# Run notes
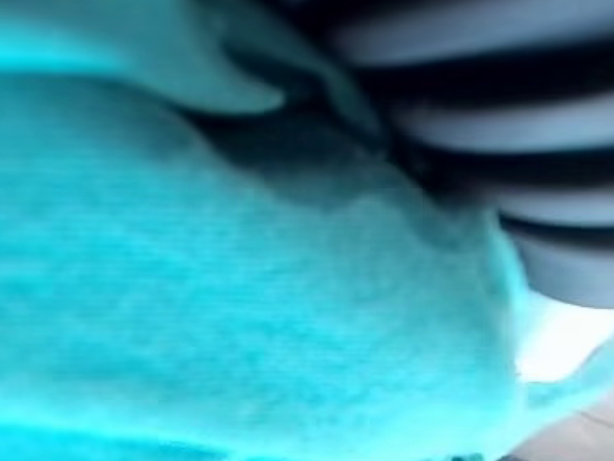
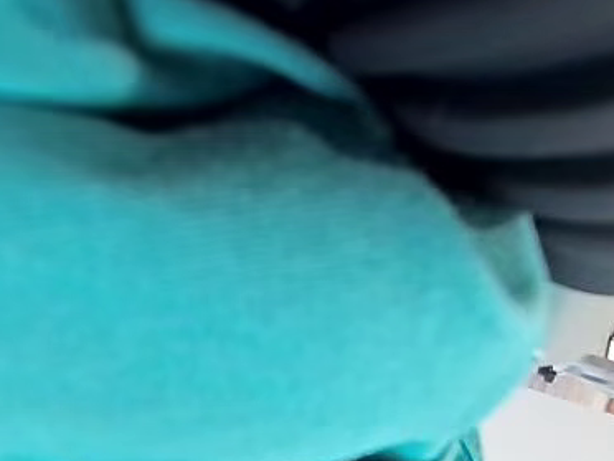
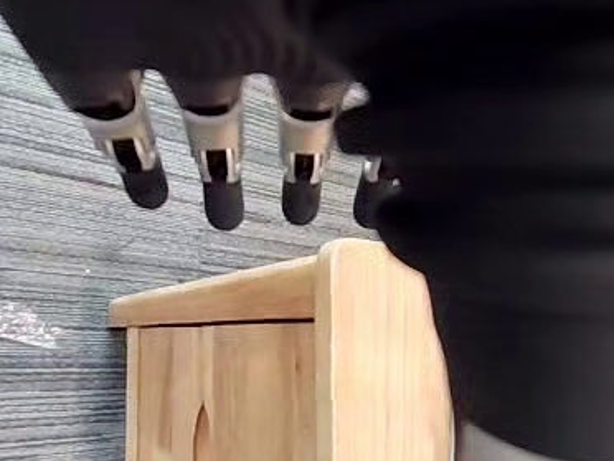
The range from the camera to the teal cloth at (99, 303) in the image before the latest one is 0.061 meters.
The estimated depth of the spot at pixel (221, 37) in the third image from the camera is 0.077 meters.
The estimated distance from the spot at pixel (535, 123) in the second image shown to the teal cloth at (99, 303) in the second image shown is 0.059 meters.
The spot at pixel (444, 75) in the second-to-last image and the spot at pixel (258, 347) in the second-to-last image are 0.043 meters apart.
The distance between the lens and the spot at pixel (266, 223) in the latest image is 0.716 meters.
